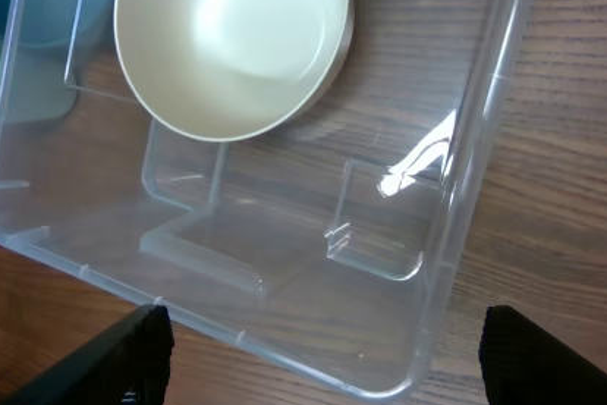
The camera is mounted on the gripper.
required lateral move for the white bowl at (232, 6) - left
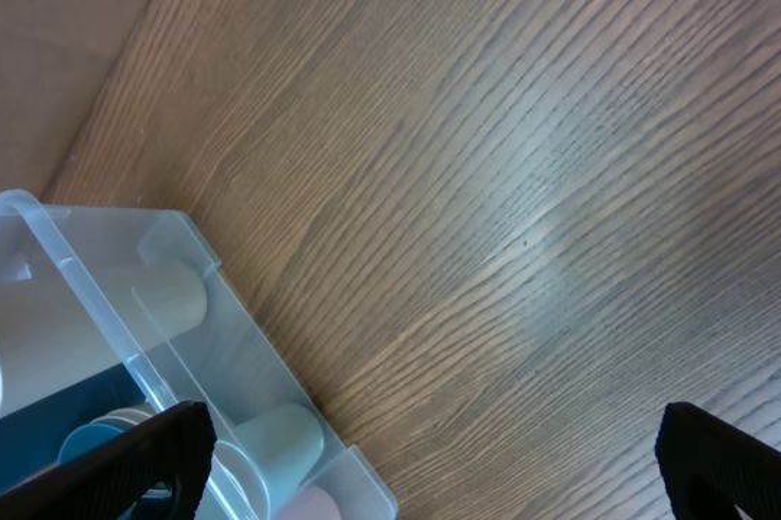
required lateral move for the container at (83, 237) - left
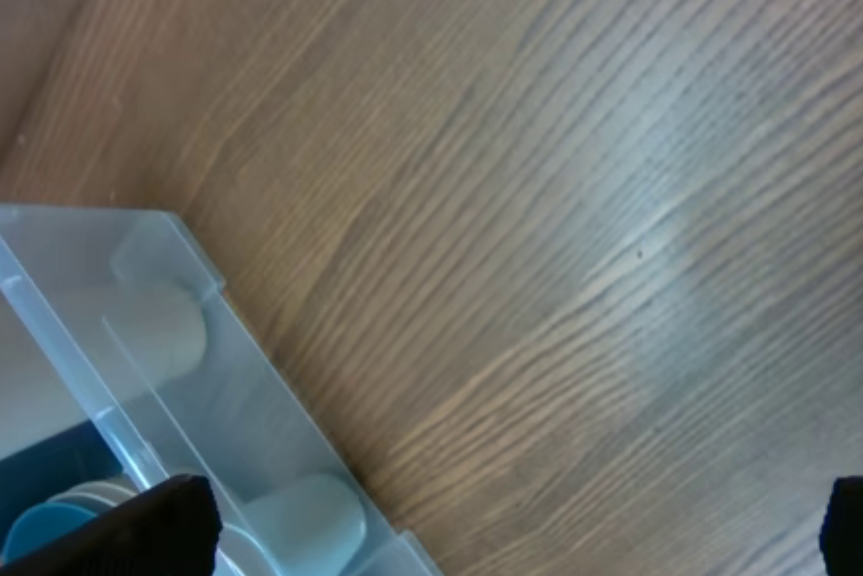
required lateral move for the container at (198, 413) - left
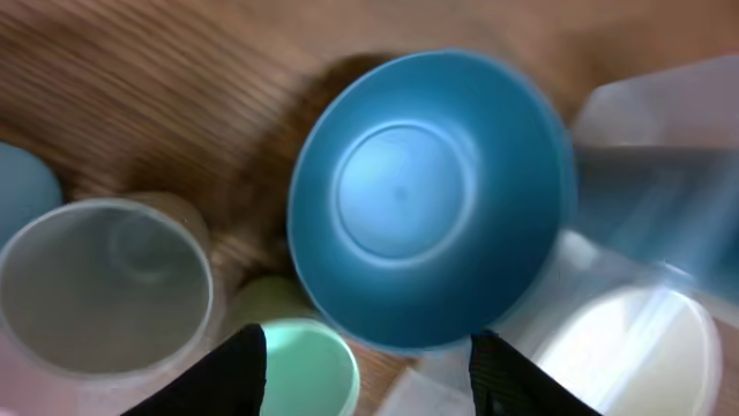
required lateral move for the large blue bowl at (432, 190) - right
